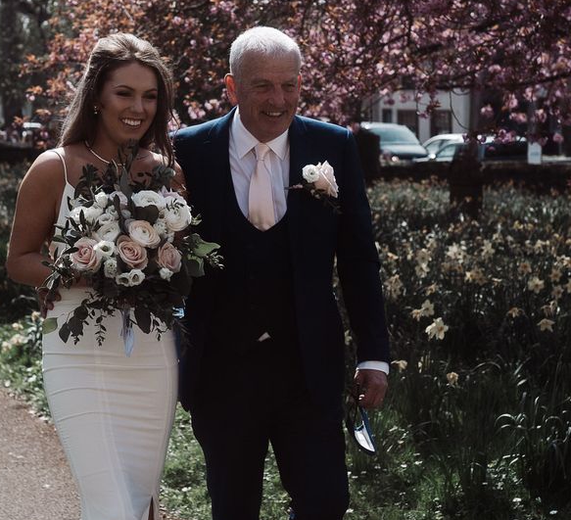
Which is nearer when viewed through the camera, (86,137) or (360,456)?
(86,137)

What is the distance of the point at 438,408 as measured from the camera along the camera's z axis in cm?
523

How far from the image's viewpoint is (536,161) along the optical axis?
29.2 metres

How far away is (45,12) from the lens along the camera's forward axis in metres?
22.8

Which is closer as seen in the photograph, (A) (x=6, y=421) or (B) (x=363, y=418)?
(B) (x=363, y=418)

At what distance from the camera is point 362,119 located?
37.7ft

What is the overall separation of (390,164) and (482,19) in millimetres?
16151

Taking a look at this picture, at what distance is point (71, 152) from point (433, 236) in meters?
6.38

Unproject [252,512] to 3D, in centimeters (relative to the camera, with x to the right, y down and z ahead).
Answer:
(-10, 72, 344)

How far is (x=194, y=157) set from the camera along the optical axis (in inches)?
135

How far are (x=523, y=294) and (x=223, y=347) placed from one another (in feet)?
11.9

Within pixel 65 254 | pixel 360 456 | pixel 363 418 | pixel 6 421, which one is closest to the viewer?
pixel 65 254

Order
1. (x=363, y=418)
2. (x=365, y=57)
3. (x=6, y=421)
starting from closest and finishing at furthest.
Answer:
(x=363, y=418)
(x=6, y=421)
(x=365, y=57)

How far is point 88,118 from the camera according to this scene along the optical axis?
3382mm

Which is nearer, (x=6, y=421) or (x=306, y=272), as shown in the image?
(x=306, y=272)

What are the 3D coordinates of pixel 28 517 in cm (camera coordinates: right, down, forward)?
(-108, 108, 504)

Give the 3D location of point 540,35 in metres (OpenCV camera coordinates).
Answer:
(1.52, -1.34, 7.12)

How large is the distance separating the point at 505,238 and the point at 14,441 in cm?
432

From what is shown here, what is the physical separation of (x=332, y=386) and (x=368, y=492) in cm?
159

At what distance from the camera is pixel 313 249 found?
3.32 metres

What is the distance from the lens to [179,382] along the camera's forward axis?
3315mm

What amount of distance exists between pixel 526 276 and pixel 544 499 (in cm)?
279

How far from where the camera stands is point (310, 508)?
3.21m
